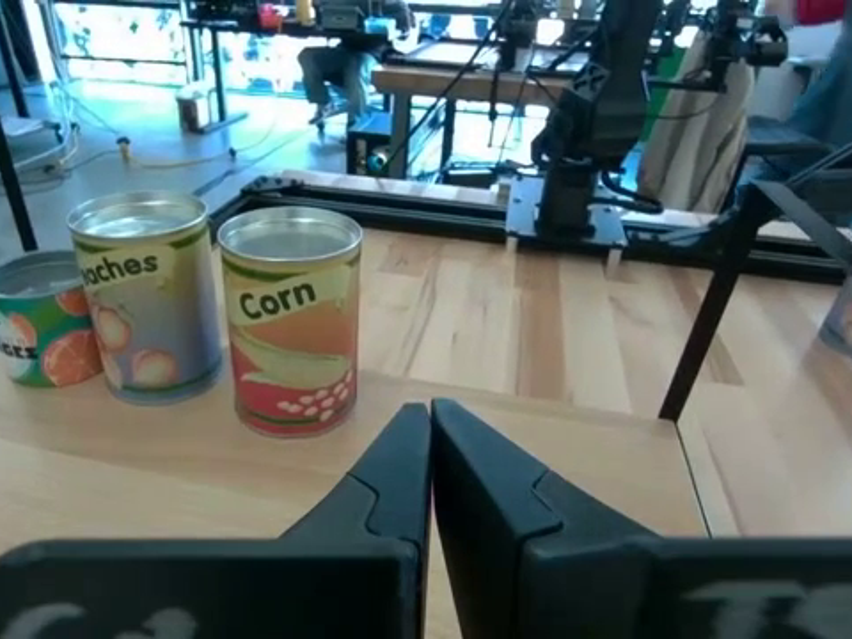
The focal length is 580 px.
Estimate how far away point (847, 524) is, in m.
0.314
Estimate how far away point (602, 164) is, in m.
0.593
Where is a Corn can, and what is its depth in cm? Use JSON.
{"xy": [291, 320], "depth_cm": 25.9}
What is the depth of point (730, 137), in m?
1.877
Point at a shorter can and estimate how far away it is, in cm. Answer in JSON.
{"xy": [32, 318], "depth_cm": 30.0}
